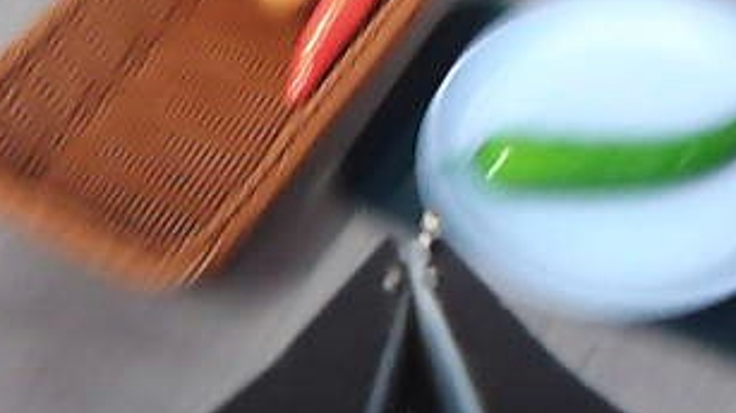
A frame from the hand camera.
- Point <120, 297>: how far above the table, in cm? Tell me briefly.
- Point <120, 297> is 0.0 centimetres above the table.
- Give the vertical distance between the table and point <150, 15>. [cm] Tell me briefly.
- Relative to the table, the height of point <150, 15> is 3.0 centimetres.
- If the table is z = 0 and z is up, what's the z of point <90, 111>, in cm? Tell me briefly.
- Relative to the table, the height of point <90, 111> is 1.6 centimetres.
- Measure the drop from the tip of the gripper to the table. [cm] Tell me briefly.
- The fingertips are 34.0 centimetres off the table.
